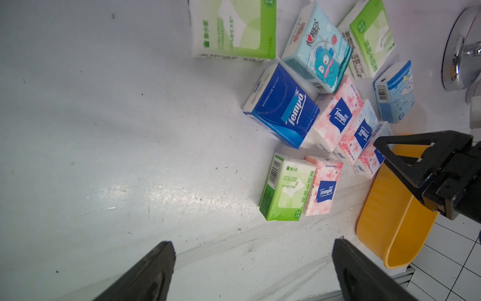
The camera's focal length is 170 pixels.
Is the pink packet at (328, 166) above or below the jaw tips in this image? above
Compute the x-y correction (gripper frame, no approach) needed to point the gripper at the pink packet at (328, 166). right: 10.6 centimeters, then down: 2.8 centimeters
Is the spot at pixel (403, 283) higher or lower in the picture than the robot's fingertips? lower
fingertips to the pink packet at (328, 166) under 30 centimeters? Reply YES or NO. YES
